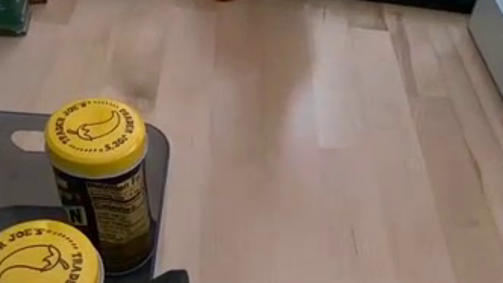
* **width of the yellow-lidded spice jar at column 97, row 127 in scene:** 4 centimeters
* **nearest pick (the yellow lid at column 37, row 265, the yellow-lidded spice jar at column 97, row 127):** the yellow lid
